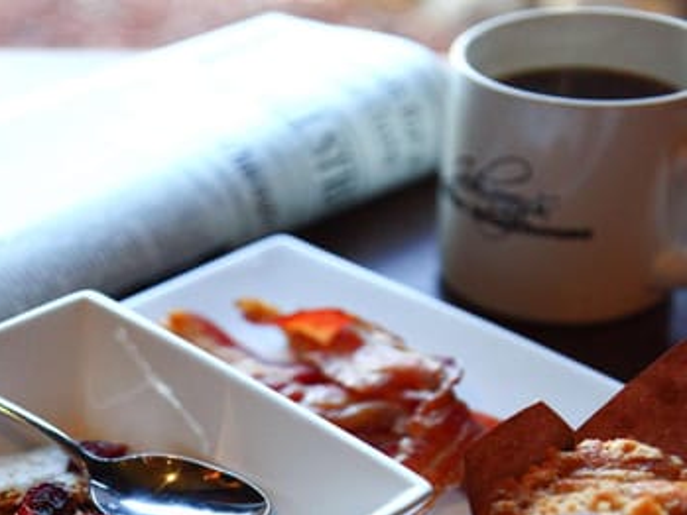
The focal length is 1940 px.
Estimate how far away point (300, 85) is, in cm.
77.6
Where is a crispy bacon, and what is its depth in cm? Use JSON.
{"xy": [357, 382], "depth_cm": 61.1}
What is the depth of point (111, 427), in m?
0.603
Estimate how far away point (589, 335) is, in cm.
67.4
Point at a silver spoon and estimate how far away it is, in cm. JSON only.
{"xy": [111, 480], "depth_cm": 56.0}
